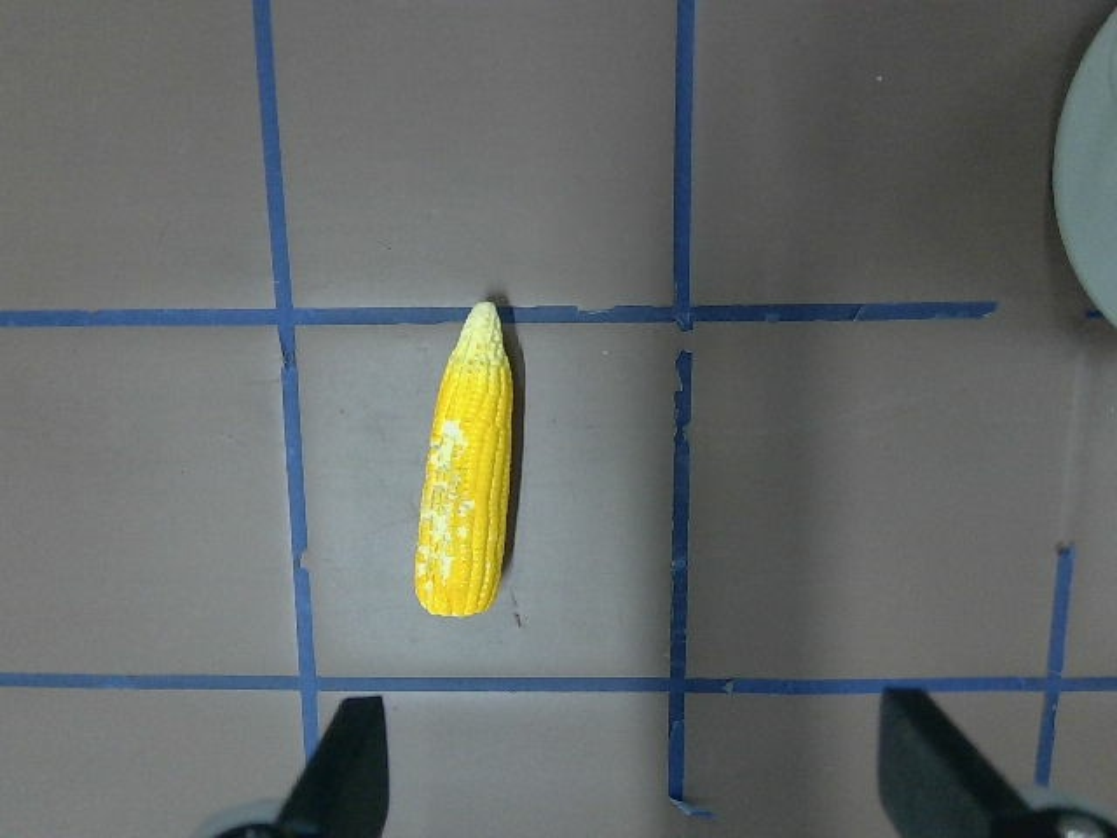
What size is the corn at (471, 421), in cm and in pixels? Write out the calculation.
Physical span ≈ 18.5 cm
Edge pixels: (454, 614), (482, 303)
Apparent span = √((482 - 454)² + (614 - 303)²) = 312 px
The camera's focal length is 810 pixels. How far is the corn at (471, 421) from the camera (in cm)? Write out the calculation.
Distance from the camera = focal length × physical span / apparent span = 810 × 18.5 / 312 = 48.0 cm
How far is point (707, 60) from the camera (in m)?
0.451
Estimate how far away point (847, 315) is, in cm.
47.5
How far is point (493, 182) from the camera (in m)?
0.467
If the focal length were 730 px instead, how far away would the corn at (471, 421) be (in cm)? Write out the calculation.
Distance from the camera = focal length × physical span / apparent span = 730 × 18.5 / 312 = 43.3 cm
